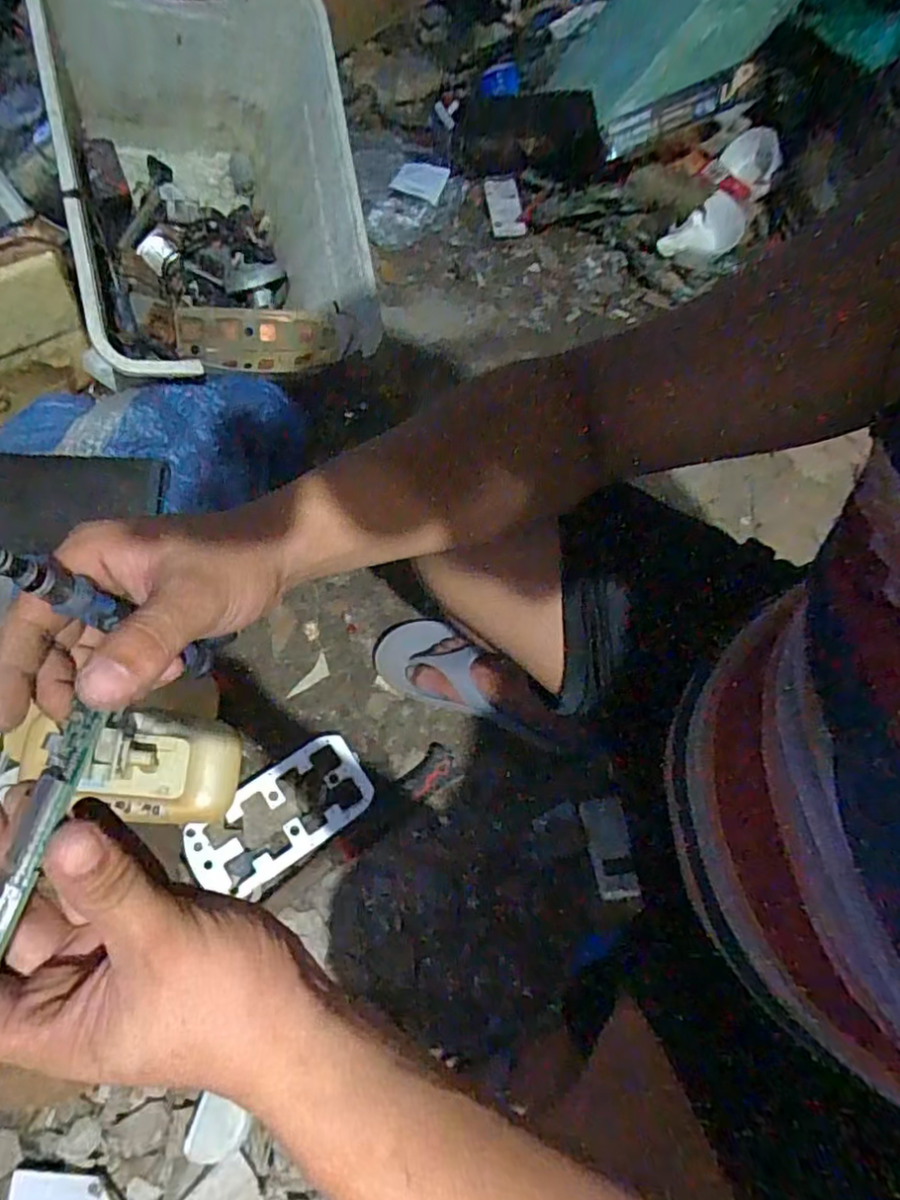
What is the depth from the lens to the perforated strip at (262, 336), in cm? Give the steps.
Edges: (174, 333), (350, 340)
Real span parallel to the image plane ≈ 22.0 cm
Apparent span = √((350 - 174)² + (340 - 333)²) = 176 px
Focal length ≈ 640 px
Depth = focal length · real span / apparent span = 640 · 22.0 / 176 = 80.0 cm
